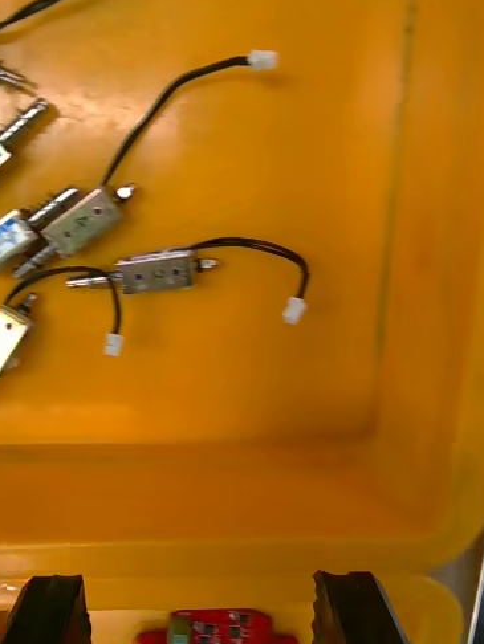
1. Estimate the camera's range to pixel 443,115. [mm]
189
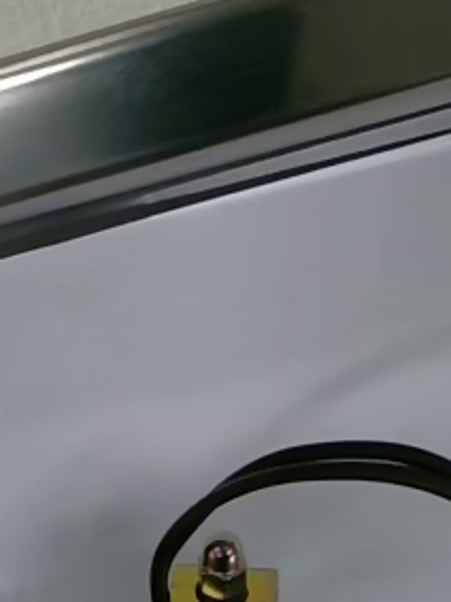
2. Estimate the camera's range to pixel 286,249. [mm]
106
